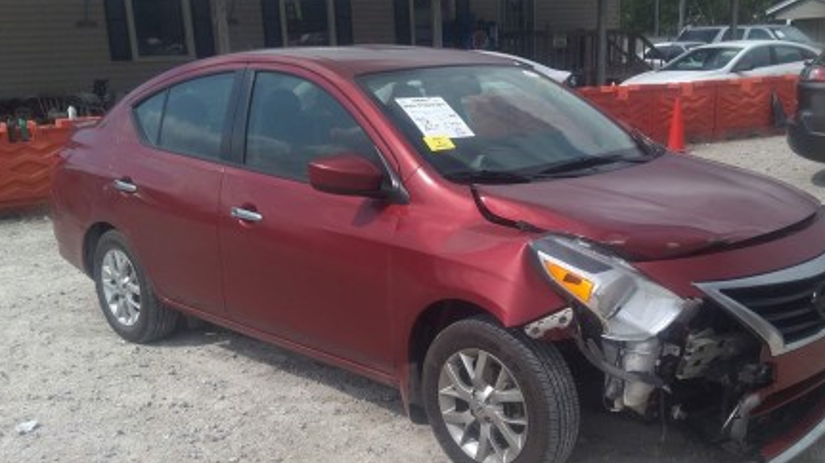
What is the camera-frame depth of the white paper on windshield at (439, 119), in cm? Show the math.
Opposite edges: (395, 99), (474, 136)
Actual span across the line of sight ~ 38.4 cm
Span in the image = sqrt((474 - 395)**2 + (136 - 99)**2) = 87 px
Focal length ~ 940 px
Distance from the camera = focal length * actual span / span in the image = 940 * 38.4 / 87 = 414.9 cm
